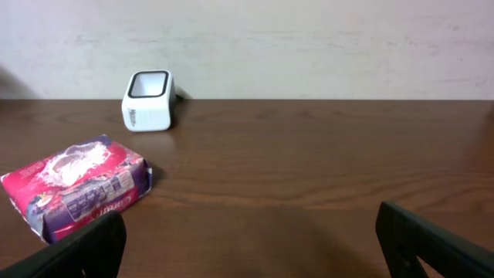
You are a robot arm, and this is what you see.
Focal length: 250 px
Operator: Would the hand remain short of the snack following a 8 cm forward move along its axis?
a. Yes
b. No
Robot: a. Yes
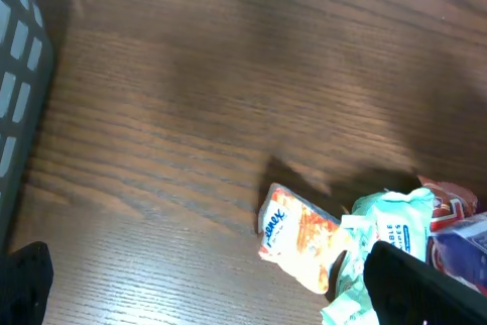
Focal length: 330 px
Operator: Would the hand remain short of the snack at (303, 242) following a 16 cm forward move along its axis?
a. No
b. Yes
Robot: a. No
